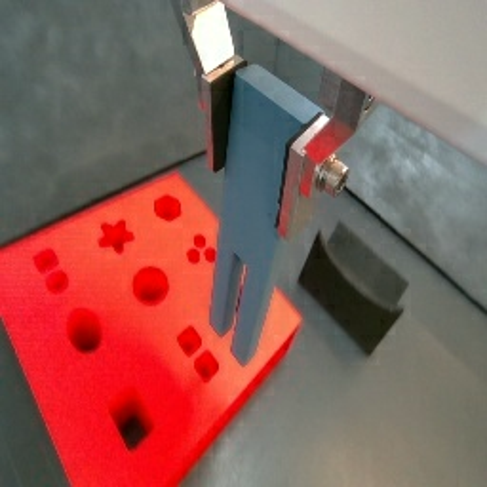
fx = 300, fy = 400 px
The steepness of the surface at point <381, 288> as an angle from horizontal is 51°.
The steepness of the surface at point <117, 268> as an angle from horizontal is 1°.
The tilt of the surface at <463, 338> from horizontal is 0°.
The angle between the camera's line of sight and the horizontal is 43°.
